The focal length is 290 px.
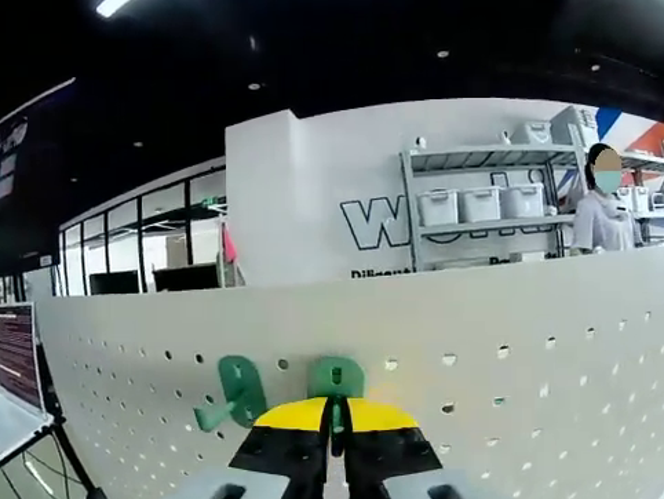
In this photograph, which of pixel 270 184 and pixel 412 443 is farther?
pixel 270 184

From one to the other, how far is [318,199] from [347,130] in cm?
73.6

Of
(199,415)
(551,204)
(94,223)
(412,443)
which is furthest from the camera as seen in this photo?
(94,223)

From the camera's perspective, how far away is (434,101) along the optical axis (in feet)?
8.07

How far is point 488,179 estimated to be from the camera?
2.39 meters

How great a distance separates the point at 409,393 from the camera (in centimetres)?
11.6

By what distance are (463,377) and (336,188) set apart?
8.638 ft

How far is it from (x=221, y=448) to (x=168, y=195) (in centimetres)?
439.1

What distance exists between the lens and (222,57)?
6.108 ft

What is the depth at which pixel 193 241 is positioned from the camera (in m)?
3.59

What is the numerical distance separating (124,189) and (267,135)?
2978 millimetres

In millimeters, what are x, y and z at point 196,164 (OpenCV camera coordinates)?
(-1837, -1169, 3554)

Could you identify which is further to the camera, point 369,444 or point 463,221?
point 463,221

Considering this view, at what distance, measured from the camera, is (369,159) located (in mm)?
2603

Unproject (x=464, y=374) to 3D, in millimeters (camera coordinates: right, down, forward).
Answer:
(59, 54, 110)

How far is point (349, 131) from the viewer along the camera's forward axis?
265.1cm

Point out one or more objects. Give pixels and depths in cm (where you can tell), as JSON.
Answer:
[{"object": "pegboard", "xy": [535, 378], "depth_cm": 10.2}, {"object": "laptop", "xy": [4, 399]}, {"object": "green hook", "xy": [336, 381], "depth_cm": 11.8}]

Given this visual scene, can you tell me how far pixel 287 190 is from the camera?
8.357ft
